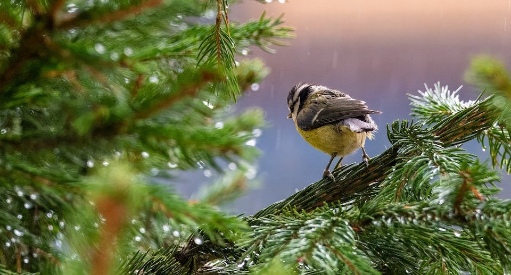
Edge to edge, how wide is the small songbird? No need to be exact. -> around 5 cm
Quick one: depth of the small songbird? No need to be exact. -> around 56 cm
